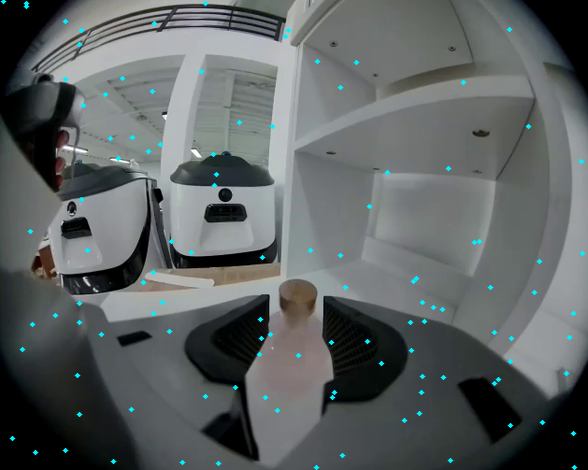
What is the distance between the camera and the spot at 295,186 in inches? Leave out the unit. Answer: 8.8
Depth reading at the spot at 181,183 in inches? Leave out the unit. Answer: 17.6
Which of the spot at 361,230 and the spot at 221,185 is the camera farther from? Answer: spot at 221,185
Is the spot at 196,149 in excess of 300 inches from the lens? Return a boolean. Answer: false
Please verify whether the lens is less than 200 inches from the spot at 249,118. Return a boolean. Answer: true
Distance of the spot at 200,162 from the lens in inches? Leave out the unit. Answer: 18.3
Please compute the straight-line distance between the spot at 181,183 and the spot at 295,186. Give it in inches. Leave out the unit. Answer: 20.1
